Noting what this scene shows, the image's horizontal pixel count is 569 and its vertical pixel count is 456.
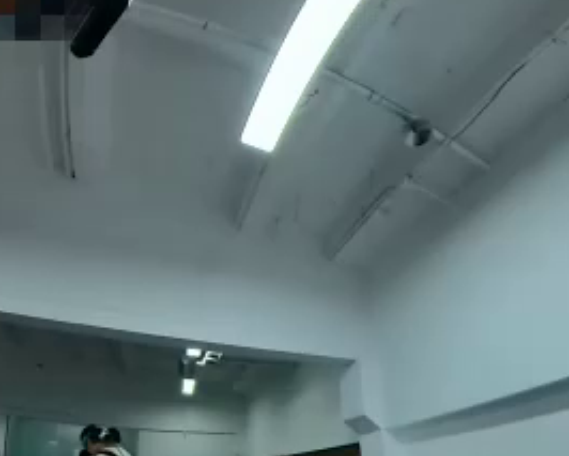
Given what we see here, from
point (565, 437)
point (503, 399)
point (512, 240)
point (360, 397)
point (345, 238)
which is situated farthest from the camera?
point (345, 238)

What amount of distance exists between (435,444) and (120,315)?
247.2 cm

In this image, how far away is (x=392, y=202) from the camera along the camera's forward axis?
2535 millimetres

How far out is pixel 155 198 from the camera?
9.836 ft

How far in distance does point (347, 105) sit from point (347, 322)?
5.821ft

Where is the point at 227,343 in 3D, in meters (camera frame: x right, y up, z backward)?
(-0.457, -0.830, -2.430)

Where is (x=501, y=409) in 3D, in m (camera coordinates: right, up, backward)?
(1.244, -1.036, -1.394)

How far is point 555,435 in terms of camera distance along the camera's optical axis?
39.83 inches

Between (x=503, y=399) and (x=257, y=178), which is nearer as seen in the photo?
(x=503, y=399)

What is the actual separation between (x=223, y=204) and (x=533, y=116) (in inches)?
100.99

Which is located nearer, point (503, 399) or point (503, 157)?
point (503, 399)

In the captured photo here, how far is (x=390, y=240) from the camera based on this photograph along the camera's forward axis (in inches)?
113.77

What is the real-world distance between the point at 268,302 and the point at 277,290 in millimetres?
146

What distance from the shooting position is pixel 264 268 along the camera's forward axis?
2.927 m

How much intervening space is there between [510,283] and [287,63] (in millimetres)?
1651

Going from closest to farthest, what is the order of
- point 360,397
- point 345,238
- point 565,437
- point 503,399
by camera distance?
point 565,437 → point 503,399 → point 360,397 → point 345,238

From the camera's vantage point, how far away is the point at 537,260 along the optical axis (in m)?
1.421

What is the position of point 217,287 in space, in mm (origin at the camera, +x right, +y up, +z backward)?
(-543, -453, -2685)

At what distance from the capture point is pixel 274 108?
1778mm

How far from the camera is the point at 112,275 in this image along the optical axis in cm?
248.7

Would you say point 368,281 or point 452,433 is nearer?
point 452,433

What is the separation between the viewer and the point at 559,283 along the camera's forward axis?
124.2 centimetres

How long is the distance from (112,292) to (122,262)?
25.1 centimetres
